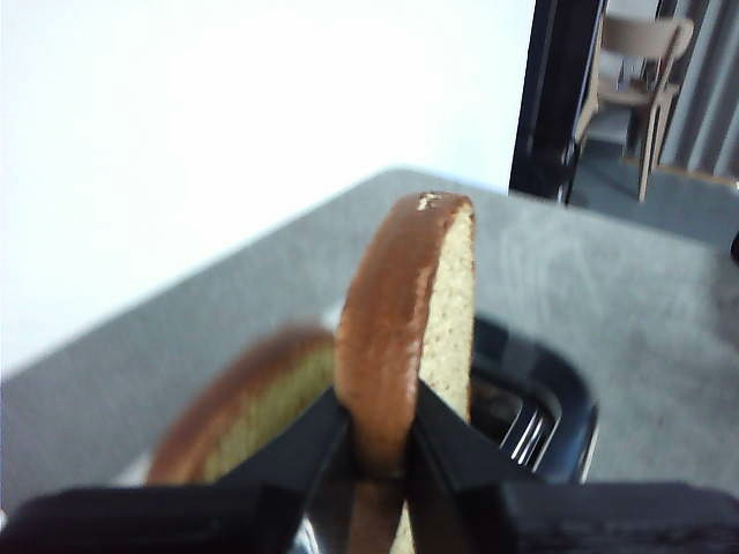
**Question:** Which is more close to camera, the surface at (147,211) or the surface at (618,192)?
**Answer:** The surface at (147,211).

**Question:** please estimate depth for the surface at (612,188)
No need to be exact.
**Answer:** 316 centimetres.

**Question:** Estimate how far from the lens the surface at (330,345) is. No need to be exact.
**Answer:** 23 centimetres.

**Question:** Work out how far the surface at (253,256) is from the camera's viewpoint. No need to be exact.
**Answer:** 74 centimetres.

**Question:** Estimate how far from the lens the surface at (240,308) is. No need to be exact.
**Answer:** 63 centimetres.

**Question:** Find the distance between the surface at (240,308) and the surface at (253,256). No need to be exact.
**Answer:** 12 centimetres.

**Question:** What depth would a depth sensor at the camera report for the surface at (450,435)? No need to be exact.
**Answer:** 9 centimetres.

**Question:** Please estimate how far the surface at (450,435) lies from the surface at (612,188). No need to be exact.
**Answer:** 342 centimetres.

